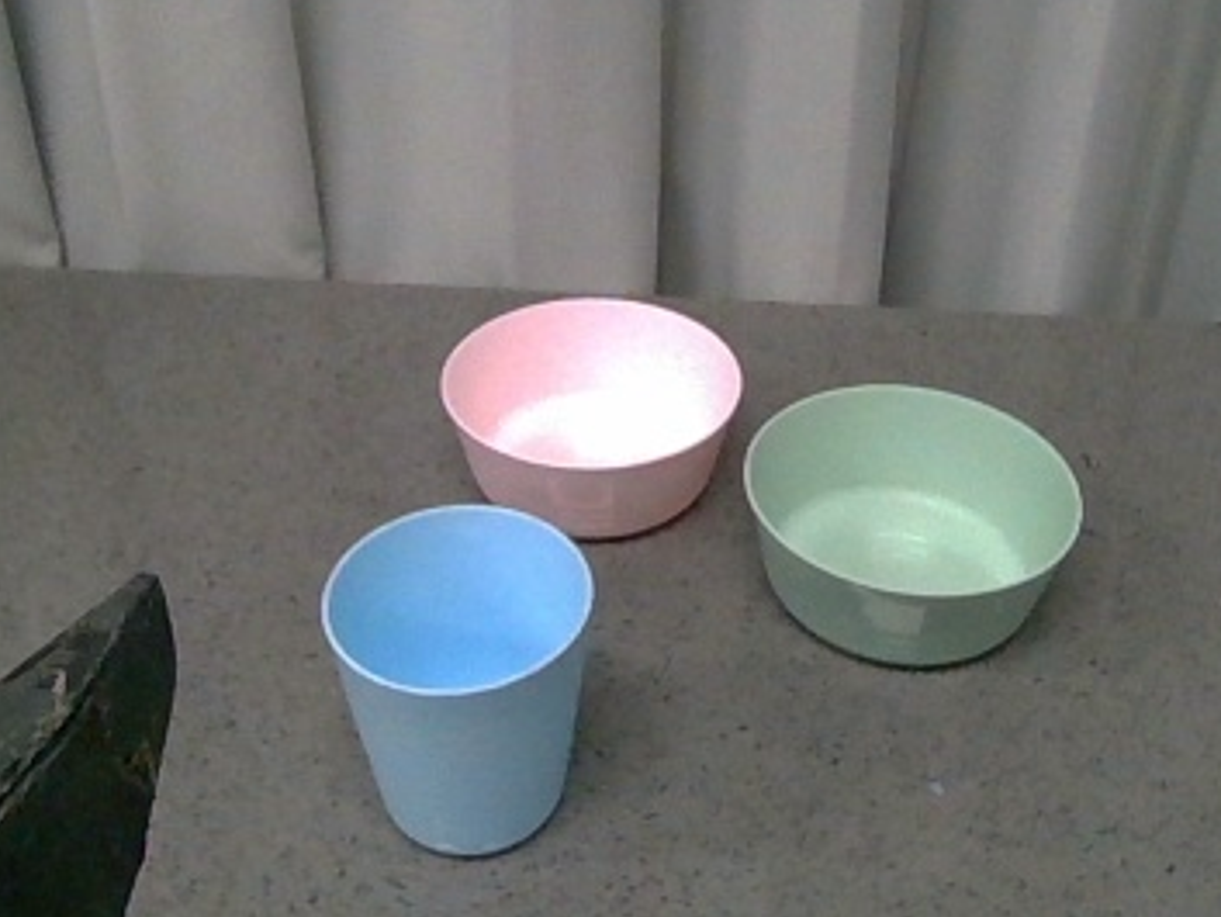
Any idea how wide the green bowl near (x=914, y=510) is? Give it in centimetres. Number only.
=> 11.2
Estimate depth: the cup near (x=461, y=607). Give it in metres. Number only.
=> 0.433
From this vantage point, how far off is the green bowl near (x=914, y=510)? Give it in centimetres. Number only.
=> 53.9
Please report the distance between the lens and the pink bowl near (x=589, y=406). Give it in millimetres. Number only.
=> 603
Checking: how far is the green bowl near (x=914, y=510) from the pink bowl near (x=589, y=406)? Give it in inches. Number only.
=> 5.8
